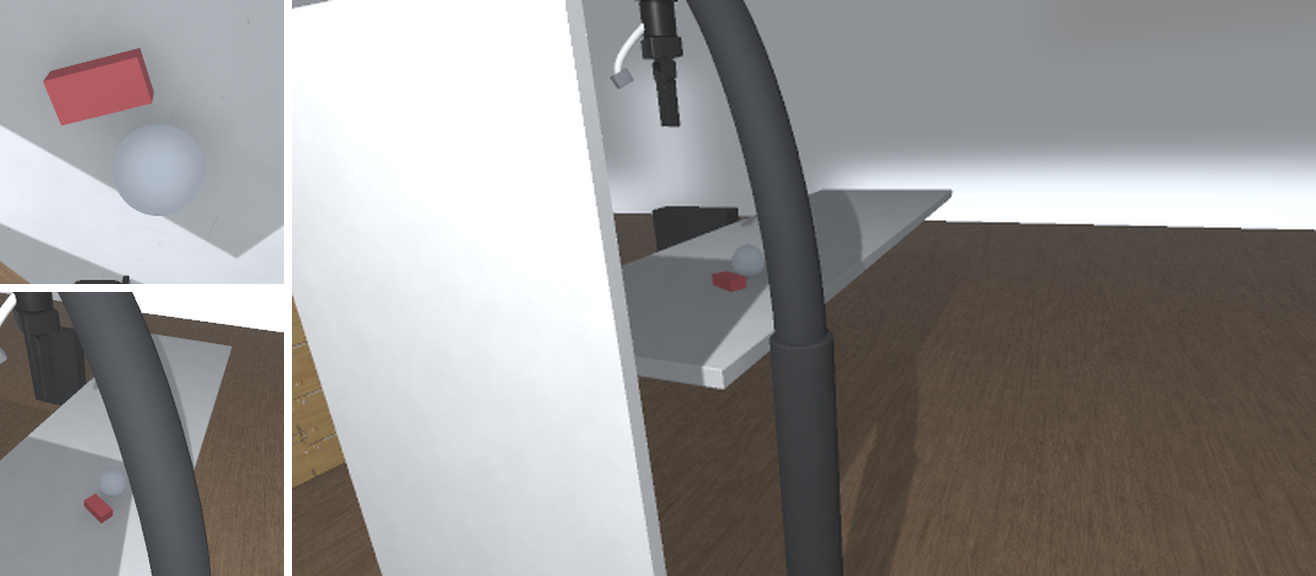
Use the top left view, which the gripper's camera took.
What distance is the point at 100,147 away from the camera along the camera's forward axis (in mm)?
426

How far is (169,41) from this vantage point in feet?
1.260

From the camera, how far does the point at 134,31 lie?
383 mm

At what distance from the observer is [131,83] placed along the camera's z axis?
37.7cm

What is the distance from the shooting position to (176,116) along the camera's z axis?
0.409 m

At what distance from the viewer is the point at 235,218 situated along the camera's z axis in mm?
444
